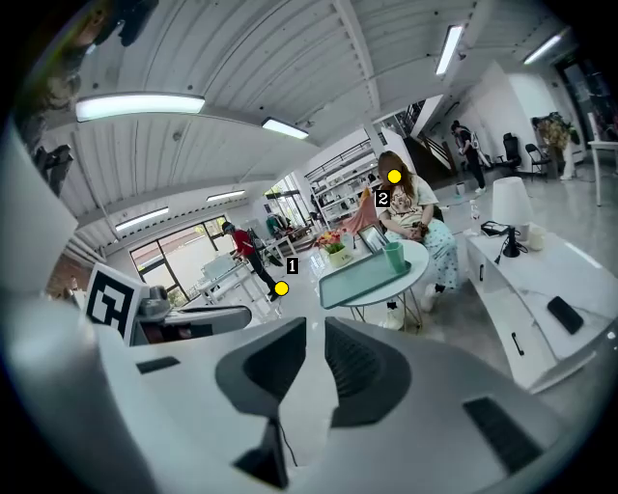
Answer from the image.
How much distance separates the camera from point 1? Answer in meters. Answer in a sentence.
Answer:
I'd estimate 2.59 m.
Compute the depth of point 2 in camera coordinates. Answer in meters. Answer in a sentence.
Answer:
The depth is 0.98 m.
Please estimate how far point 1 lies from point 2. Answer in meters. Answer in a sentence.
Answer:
I get 2.41 m.
